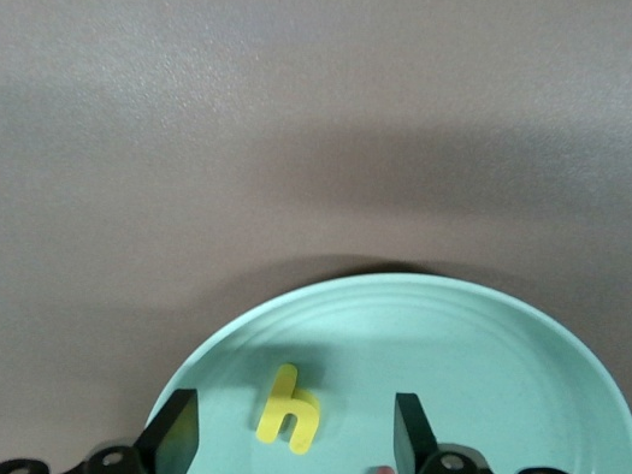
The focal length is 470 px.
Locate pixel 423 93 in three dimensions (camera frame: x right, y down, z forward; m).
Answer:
(0.039, -0.053, 0.171)

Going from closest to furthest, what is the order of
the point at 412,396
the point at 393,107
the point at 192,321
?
the point at 412,396 → the point at 393,107 → the point at 192,321

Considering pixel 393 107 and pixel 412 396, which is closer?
pixel 412 396

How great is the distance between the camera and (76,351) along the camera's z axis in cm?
20.0

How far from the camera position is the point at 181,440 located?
0.14 m

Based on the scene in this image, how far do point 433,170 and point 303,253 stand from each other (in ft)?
0.20

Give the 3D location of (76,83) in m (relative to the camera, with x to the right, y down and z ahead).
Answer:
(-0.088, -0.057, 0.174)

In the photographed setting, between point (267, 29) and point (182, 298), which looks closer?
point (267, 29)

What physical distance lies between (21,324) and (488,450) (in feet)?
0.68

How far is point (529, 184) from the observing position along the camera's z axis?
178mm

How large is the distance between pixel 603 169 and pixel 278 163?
0.407 ft

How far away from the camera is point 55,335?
198mm

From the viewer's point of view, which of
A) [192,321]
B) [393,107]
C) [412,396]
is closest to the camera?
[412,396]

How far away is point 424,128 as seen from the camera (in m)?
0.17

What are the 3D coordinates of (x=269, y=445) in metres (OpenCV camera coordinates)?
(-0.021, 0.092, 0.202)

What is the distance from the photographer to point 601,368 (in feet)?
0.54

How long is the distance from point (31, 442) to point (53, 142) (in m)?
0.14

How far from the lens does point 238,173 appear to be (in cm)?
18.0

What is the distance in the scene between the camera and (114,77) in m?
0.17

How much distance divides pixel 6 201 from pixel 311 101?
4.96 inches

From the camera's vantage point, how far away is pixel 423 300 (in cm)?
17.7

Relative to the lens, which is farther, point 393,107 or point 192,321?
point 192,321

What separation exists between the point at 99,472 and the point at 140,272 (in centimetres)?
9.6
